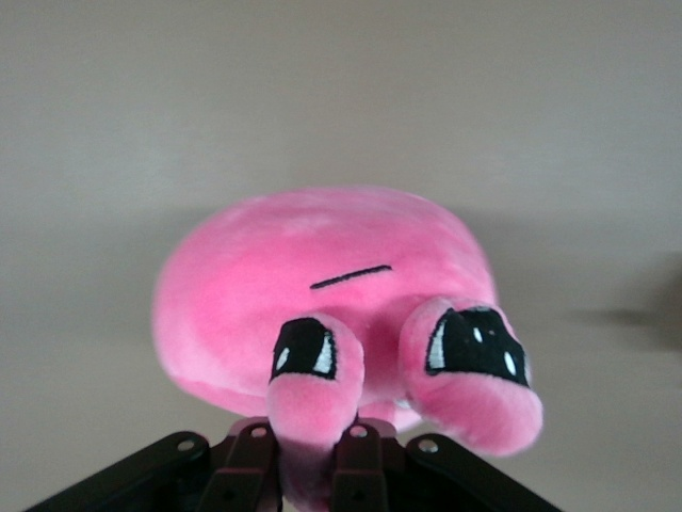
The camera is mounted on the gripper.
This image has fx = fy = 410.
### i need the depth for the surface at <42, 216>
42.9 cm.

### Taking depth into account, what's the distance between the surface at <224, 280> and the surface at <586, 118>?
43.8 cm.

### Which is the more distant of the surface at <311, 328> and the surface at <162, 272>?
The surface at <162, 272>.

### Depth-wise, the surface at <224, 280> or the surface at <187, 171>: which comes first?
The surface at <224, 280>.

